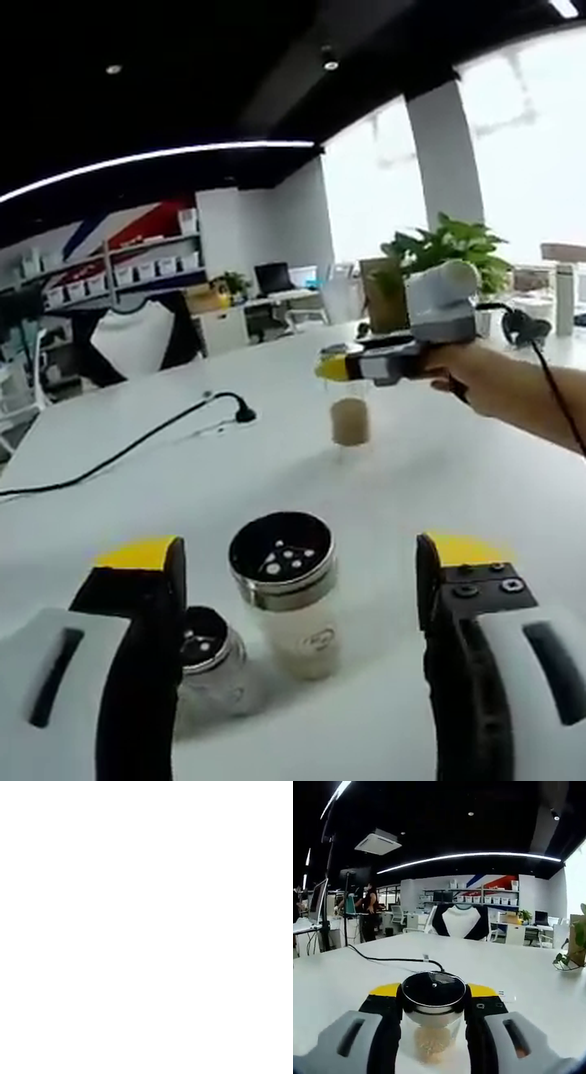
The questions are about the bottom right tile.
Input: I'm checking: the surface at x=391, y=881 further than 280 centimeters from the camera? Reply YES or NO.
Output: YES
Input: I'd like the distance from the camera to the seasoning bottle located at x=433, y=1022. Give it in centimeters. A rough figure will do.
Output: 8 centimeters
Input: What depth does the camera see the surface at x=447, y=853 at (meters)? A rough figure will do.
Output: 3.75 meters
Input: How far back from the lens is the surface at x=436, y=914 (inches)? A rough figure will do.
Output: 44 inches
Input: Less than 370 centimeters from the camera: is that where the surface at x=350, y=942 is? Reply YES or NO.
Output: YES
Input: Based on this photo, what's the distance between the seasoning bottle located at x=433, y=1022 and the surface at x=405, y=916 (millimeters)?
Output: 3690 millimeters
